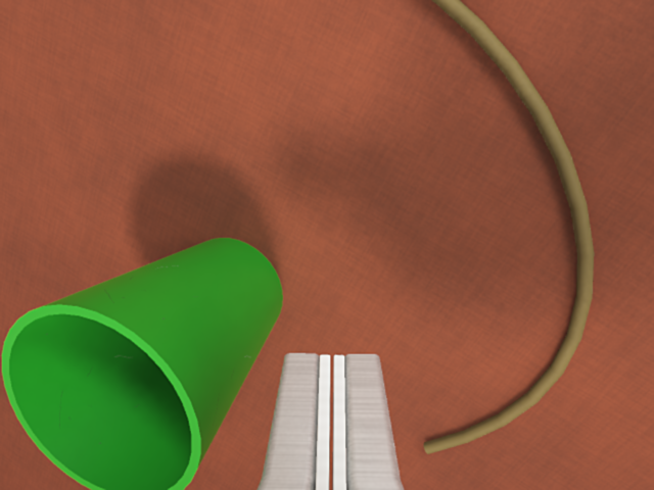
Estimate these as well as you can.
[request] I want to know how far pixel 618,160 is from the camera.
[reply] about 0.172 meters
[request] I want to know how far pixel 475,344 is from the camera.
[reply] about 0.212 meters
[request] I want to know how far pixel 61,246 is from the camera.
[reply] about 0.265 meters
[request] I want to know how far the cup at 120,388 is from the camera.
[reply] about 0.202 meters
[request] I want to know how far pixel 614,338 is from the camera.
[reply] about 0.193 meters
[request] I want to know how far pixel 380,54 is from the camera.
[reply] about 0.183 meters
